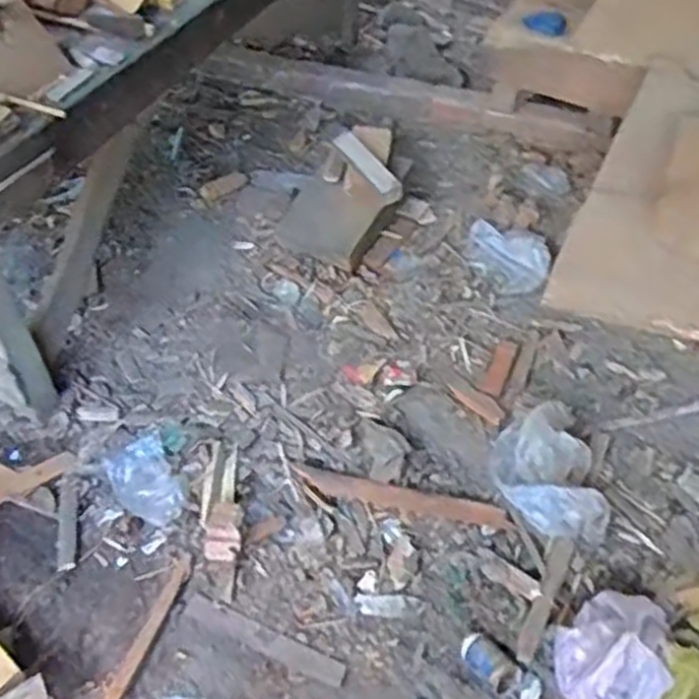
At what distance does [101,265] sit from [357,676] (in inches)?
47.64

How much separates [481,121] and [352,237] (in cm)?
71.5

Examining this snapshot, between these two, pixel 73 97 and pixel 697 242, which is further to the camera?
pixel 697 242

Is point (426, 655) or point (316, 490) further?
point (316, 490)

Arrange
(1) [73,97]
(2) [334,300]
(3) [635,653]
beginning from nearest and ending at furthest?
(3) [635,653], (1) [73,97], (2) [334,300]

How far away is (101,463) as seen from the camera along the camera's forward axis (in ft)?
5.696

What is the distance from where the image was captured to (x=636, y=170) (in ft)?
6.547

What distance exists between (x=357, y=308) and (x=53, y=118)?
90.0cm

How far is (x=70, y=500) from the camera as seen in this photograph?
167.8 centimetres

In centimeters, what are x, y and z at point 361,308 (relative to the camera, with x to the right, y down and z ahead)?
(3.0, -11.0, 206.5)

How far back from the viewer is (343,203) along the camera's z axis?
215.0cm

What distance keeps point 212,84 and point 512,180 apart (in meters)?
1.087

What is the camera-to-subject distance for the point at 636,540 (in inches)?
66.17

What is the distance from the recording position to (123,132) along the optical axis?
1.784 m

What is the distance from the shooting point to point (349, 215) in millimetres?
2129

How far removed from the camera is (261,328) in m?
1.985

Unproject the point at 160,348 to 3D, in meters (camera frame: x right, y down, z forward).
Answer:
(-0.470, -0.005, 1.932)

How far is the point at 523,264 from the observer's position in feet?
7.005

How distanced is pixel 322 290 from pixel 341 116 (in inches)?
32.22

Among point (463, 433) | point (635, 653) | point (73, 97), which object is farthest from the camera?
point (463, 433)

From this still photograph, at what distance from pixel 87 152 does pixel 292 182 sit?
0.758 meters

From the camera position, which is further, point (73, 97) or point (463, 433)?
point (463, 433)

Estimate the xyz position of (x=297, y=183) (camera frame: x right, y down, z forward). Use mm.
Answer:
(-155, -499, 2312)
